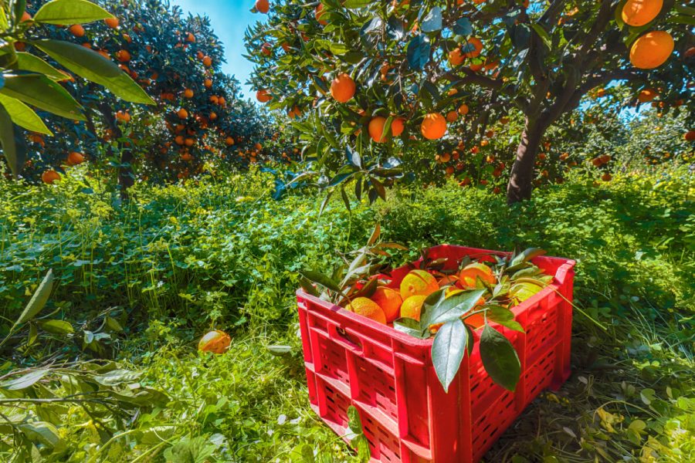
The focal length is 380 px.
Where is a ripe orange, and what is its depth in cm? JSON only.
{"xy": [652, 49], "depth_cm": 68.7}
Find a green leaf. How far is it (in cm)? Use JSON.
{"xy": [94, 69], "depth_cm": 29.2}
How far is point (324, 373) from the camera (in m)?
0.736
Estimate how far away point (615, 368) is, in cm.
82.8
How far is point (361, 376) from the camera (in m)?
0.650
